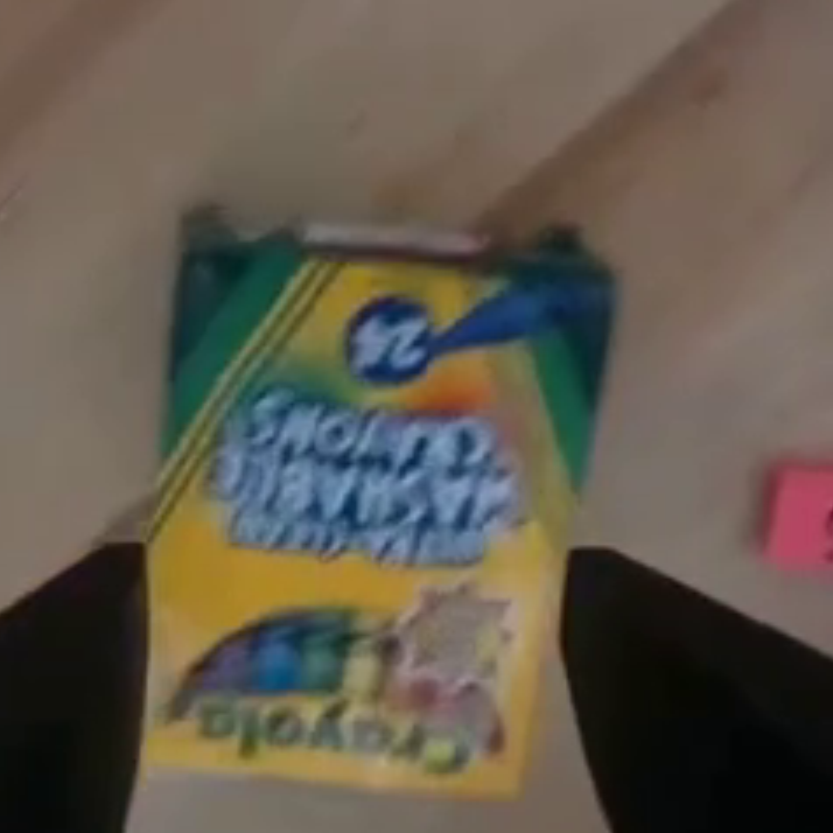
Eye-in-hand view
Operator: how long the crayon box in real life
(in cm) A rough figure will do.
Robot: 10
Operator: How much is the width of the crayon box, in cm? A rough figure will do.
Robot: 7
